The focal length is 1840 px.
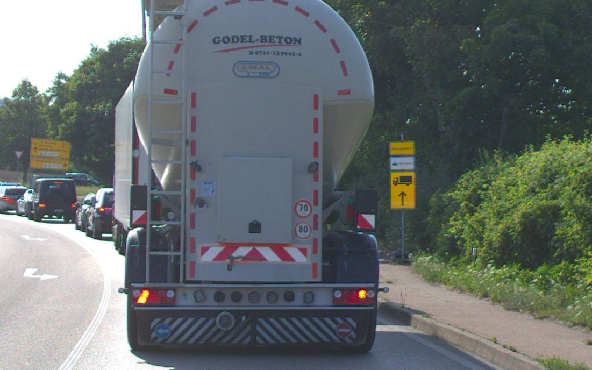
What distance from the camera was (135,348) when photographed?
748 inches

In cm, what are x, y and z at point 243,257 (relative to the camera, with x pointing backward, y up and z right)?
(-1802, -70, -51)

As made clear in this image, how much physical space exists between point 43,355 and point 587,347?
17.8 feet

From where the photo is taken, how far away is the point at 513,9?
4398cm

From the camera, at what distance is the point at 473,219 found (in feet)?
124

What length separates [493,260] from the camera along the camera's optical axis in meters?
34.3

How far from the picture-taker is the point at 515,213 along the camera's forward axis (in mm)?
31664

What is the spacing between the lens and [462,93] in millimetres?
44627

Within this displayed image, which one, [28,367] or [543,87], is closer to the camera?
[28,367]

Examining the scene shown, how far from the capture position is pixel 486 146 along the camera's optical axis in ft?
147

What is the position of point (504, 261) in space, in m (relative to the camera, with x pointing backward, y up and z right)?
(-31.40, -1.29, 3.56)

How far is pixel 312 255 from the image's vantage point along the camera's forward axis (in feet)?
59.1

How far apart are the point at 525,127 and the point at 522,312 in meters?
20.0

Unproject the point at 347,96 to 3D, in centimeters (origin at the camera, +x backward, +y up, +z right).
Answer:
(-1841, 88, 51)

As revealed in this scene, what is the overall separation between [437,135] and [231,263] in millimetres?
31673

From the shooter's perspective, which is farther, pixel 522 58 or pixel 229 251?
pixel 522 58

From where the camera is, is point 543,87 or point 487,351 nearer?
point 487,351

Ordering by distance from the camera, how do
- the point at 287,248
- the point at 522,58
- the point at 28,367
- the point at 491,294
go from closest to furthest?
the point at 28,367 → the point at 287,248 → the point at 491,294 → the point at 522,58

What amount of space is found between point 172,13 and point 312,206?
2.35 m

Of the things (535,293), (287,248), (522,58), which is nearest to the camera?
(287,248)

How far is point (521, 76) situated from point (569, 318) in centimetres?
2305

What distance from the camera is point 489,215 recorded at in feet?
121

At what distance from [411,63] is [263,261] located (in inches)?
1232
